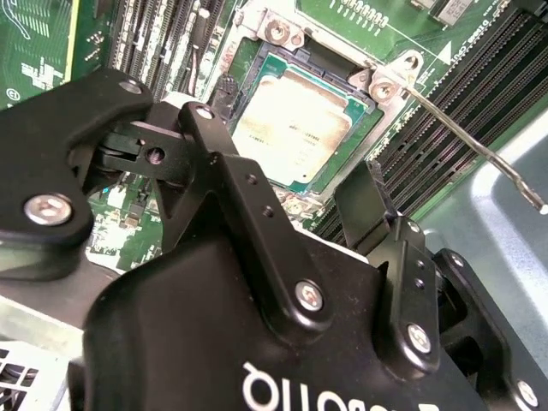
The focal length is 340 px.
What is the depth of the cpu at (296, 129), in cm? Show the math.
True size ≈ 4.2 cm
Edge pixels: (248, 103), (335, 150)
Apparent size = √((335 − 248)² + (150 − 103)²) = 99 px
Depth = focal length × true size ÷ apparent size = 340 × 4.2 ÷ 99 = 14.4 cm
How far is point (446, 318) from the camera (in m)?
0.11
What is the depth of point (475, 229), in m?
0.15
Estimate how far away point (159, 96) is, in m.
0.14
